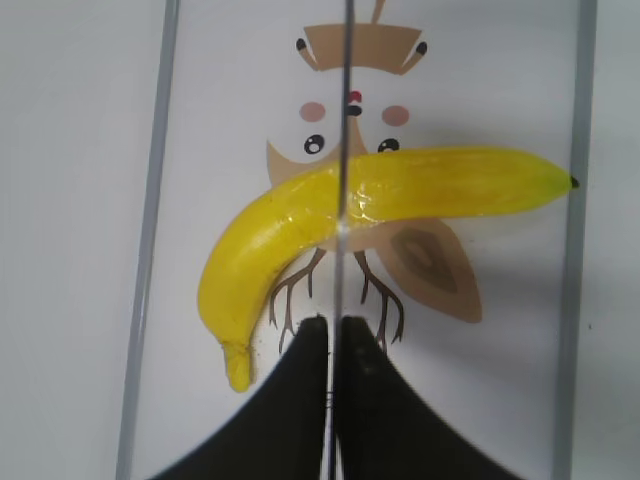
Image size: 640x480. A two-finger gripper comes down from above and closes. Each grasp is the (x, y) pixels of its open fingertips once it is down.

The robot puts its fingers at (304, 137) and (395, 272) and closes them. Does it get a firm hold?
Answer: Yes

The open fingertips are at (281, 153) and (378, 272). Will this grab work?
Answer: Yes

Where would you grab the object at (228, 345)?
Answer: [[308, 154], [373, 257]]

